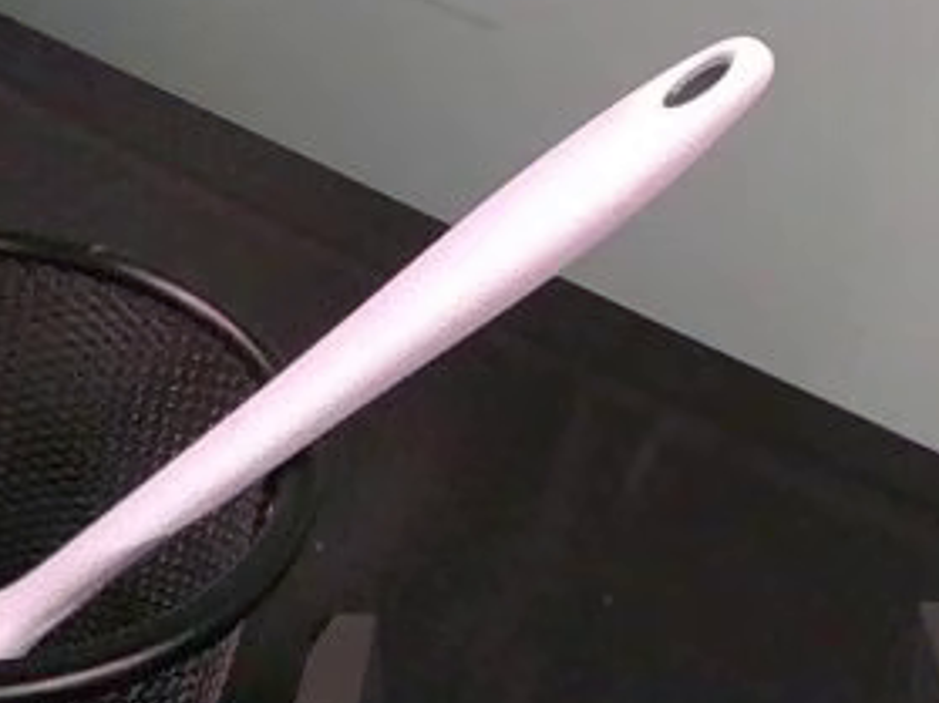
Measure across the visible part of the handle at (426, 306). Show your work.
Physical span ≈ 13.3 cm
Endpoints: (5, 622), (767, 51)
Apparent span = √((767 − 5)² + (622 − 51)²) = 952 px
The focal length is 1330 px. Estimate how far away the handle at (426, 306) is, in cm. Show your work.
Depth = focal length × physical span / apparent span = 1330 × 13.3 / 952 = 18.6 cm
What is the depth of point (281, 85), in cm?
81.2
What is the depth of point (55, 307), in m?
0.212
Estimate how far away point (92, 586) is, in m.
0.178
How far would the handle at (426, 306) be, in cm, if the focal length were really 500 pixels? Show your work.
Depth = focal length × physical span / apparent span = 500 × 13.3 / 952 = 7.0 cm
